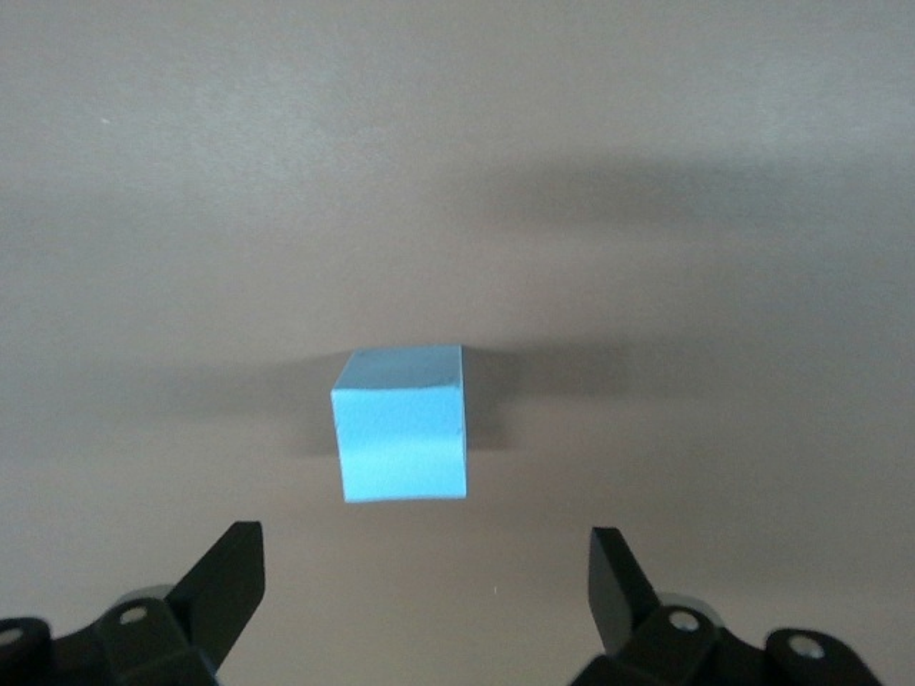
Input: Tell me if the block is further right than the fingers. Return a boolean.
Output: False
Input: How much reach is still needed along the approach axis to get level with the block in inches?
Output: That'd be 3.6 in.
Input: vertical offset of the block from the tool axis in the tool frame in inches?
Output: Move 0.8 in up.
